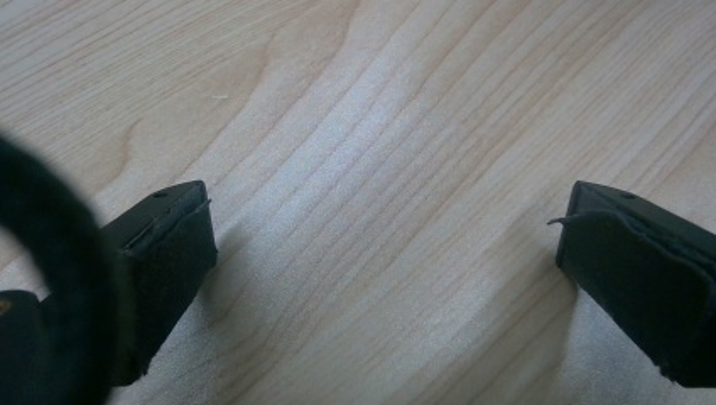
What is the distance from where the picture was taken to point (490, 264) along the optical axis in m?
0.098

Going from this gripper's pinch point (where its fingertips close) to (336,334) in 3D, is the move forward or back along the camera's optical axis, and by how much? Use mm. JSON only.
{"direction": "back", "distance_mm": 21}

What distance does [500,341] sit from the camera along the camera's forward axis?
90 mm

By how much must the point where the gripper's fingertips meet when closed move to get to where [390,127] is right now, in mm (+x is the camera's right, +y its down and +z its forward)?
(0, -26, 4)

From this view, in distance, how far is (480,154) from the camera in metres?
0.112

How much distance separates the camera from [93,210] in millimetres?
98

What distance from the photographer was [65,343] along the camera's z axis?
2.05 inches

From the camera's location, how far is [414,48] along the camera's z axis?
12.9 centimetres

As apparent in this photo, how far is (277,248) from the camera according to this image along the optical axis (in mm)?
99

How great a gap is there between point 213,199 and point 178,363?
43 mm

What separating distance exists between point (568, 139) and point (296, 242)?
0.089 m

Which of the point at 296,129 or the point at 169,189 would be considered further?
the point at 296,129

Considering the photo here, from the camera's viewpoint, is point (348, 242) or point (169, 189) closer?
point (169, 189)

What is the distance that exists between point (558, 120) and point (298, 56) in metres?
0.089

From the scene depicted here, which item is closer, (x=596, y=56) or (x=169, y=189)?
(x=169, y=189)

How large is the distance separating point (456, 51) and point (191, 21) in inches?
3.81

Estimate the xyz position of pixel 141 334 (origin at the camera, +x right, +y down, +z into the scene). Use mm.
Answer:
(-36, 22, 60)

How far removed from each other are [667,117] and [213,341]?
0.152 m

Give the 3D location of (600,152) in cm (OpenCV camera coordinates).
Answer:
(7.5, -1.6, 11.3)

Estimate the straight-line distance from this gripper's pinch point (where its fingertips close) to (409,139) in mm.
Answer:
23

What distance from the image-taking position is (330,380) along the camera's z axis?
0.086 meters

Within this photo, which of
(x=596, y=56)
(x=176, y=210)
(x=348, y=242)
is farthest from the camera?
(x=596, y=56)

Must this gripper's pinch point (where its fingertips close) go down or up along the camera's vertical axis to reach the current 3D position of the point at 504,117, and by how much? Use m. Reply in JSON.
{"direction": "up", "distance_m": 0.029}

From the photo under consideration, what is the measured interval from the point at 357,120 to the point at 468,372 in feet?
0.254

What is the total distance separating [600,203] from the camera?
0.072 m

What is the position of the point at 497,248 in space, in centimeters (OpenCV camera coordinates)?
(3.8, 1.3, 10.0)

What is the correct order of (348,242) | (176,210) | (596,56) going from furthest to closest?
1. (596,56)
2. (348,242)
3. (176,210)
